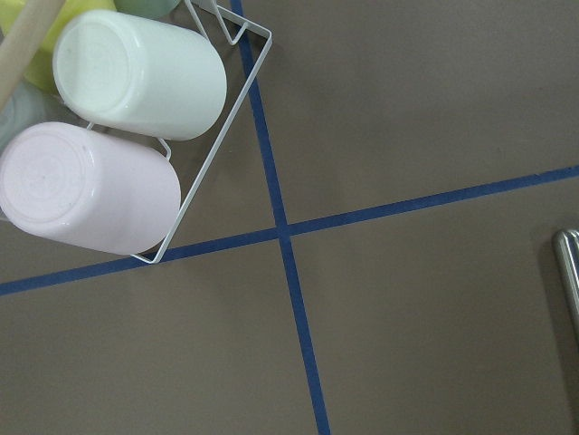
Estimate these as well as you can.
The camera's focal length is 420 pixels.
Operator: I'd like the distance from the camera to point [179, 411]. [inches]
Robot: Depth: 13.7 inches.
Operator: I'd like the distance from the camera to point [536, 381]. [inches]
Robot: Depth: 14.1 inches.
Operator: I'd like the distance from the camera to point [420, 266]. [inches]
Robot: Depth: 14.4 inches.
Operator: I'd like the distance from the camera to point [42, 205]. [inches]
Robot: Depth: 8.0 inches.
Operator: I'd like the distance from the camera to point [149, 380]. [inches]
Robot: Depth: 13.8 inches.
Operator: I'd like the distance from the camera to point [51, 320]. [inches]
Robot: Depth: 13.9 inches.
